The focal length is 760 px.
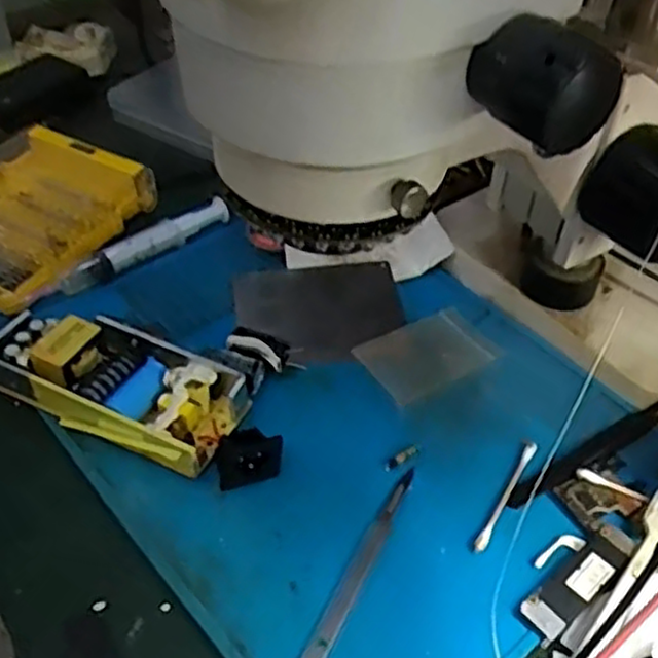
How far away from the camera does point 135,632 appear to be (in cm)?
31.8

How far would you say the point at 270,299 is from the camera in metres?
0.464

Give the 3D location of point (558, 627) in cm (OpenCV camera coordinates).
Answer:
(9.9, 12.8, 31.8)

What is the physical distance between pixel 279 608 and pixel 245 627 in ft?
0.055

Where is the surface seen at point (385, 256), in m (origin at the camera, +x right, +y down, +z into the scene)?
(0.035, -0.045, 0.481)

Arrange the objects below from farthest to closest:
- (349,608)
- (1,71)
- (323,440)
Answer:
(1,71)
(323,440)
(349,608)

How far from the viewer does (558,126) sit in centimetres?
22.0

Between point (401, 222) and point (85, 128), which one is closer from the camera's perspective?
point (401, 222)

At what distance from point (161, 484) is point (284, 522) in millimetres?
63

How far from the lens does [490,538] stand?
349mm

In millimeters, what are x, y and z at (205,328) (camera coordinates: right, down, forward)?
(-70, 0, 431)

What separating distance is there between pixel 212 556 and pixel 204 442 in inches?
2.39

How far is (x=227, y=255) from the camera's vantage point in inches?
18.97

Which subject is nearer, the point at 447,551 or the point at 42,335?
the point at 447,551

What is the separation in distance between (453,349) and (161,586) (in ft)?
0.673

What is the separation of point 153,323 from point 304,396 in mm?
107

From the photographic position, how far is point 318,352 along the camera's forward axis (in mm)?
429

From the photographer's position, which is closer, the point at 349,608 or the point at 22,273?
the point at 349,608

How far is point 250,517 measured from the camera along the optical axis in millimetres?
358

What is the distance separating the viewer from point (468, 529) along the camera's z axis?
352mm

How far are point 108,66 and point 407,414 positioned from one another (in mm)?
403

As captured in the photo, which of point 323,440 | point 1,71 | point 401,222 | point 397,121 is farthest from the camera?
point 1,71

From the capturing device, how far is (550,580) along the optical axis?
332mm
